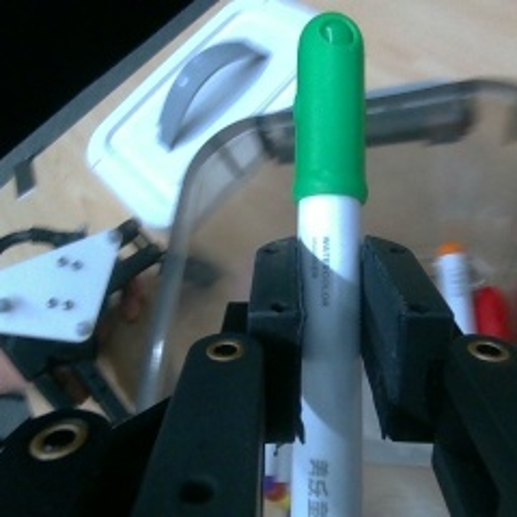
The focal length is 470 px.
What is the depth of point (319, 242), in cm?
9.8
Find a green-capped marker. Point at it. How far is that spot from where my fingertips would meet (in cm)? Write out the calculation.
Where the fingertips would meet: pixel (320, 285), depth ≈ 11.2 cm
Green-capped marker: pixel (330, 106), depth ≈ 10.3 cm
Forward = object depth - fingertip depth = 10.3 - 11.2 = -0.9 cm
Right of the fingertips ≈ 0.2 cm
Down from the fingertips ≈ -4.0 cm
Total distance = sqrt(forward^2 + right^2 + down^2) = sqrt((-0.9)^2 + 0.2^2 + (-4.0)^2) = 4.1 cm
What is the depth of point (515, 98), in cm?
18.4
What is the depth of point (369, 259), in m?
0.096
